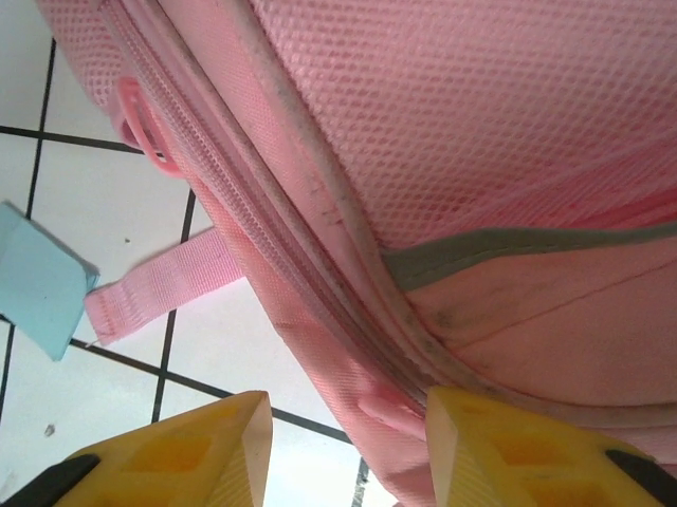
1. Does the pink strap at (159, 285) lie on the left-hand or right-hand side of the gripper? Return JSON.
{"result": "left"}
2. What depth would a depth sensor at the camera report for the pink strap at (159, 285)? Answer in mm. Return JSON.
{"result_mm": 194}
